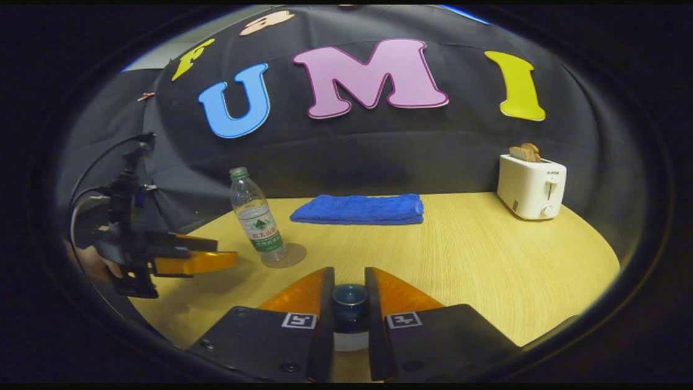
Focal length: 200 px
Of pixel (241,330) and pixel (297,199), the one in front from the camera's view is pixel (241,330).
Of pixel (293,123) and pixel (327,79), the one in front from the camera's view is pixel (327,79).
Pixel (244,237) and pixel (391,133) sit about 0.513 m from each other.
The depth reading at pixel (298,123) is 0.537 m.
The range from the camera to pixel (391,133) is 0.506 m.
